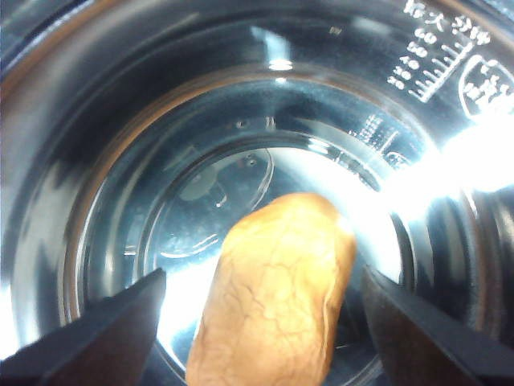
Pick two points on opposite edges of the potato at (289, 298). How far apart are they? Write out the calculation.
Real size ≈ 4.2 cm
Endpoints: (213, 281), (339, 309)
Size in pixels = √((339 − 213)² + (309 − 281)²) = 129 px
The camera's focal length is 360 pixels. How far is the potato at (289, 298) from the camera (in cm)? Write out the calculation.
Distance from the camera = focal length × real size / size in pixels = 360 × 4.2 / 129 = 11.7 cm
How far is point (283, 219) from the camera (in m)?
0.12
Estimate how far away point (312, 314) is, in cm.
11.3
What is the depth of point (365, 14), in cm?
11.8
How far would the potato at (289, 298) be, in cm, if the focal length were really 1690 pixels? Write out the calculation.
Distance from the camera = focal length × real size / size in pixels = 1690 × 4.2 / 129 = 55.0 cm
